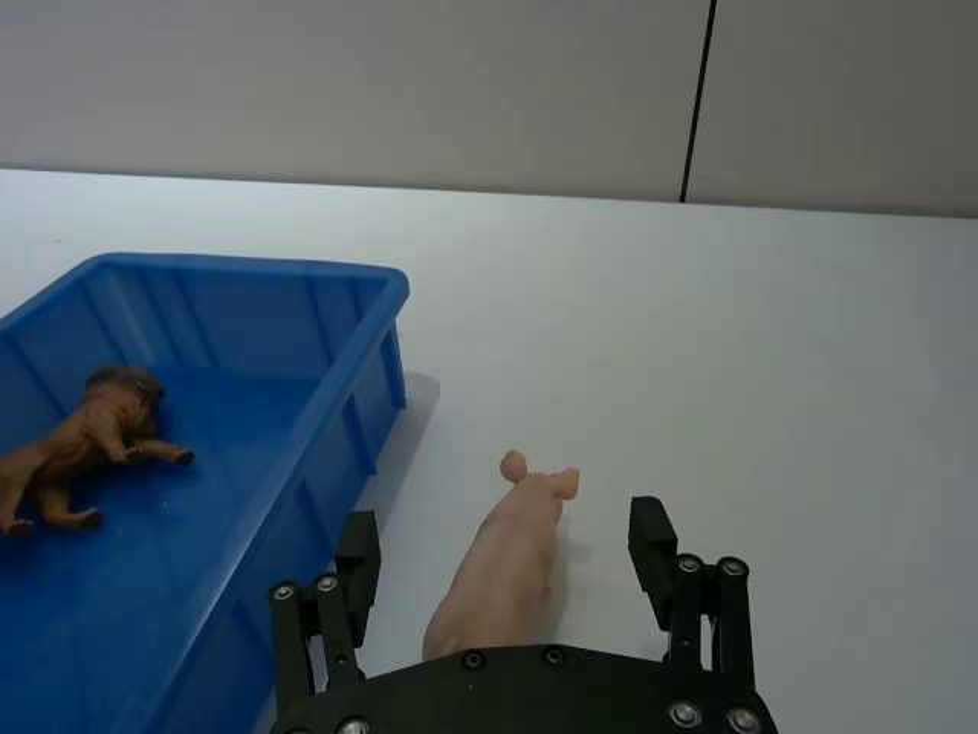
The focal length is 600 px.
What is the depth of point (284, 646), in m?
0.134
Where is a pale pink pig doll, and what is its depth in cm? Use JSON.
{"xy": [511, 560], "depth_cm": 19.2}
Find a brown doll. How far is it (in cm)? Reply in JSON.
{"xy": [78, 445], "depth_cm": 25.8}
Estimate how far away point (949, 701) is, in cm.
19.7
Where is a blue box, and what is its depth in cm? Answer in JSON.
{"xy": [231, 272], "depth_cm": 30.0}
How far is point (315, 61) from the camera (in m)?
0.489
